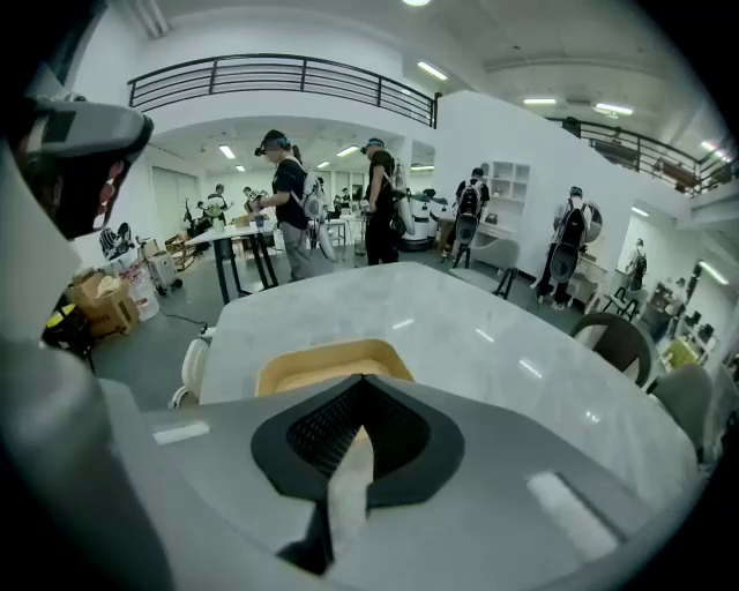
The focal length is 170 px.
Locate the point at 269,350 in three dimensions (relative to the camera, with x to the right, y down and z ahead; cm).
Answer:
(-15.8, 9.7, 25.5)

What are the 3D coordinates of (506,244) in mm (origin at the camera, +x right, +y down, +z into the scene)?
(1155, -385, 1198)

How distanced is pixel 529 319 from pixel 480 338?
0.192 meters

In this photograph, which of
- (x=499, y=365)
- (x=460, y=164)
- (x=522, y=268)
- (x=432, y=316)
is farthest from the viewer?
(x=460, y=164)

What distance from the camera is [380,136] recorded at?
2.955m

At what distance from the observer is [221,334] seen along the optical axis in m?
0.268

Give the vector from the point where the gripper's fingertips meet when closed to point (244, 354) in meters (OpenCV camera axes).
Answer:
(-0.191, 0.051, 0.133)

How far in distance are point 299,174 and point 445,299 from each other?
4.282 feet

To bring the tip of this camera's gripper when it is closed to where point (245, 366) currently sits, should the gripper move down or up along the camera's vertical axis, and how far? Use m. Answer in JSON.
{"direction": "down", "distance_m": 0.062}

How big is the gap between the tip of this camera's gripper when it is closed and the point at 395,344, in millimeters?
189

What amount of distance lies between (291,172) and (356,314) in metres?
1.233

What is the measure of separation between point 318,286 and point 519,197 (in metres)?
3.346

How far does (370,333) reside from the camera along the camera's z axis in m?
0.306

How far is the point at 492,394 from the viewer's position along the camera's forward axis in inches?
7.68

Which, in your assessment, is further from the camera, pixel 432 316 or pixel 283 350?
pixel 432 316

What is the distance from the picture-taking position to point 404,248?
3.130 meters

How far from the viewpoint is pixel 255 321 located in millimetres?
310

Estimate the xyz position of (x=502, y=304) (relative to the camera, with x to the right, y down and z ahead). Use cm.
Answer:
(36.4, 3.7, 39.8)

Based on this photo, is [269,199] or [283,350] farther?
[269,199]

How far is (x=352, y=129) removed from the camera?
2.655 meters

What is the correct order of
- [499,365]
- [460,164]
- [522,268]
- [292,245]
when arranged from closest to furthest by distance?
[499,365] → [292,245] → [522,268] → [460,164]

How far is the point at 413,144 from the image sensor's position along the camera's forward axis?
123.45 inches

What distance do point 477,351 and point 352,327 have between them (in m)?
0.229

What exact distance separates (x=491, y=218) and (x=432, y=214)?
1088mm

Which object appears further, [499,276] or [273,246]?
[273,246]

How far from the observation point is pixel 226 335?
10.59 inches

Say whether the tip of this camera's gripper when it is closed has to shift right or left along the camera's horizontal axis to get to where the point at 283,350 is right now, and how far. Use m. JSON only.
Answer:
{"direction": "left", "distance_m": 0.127}
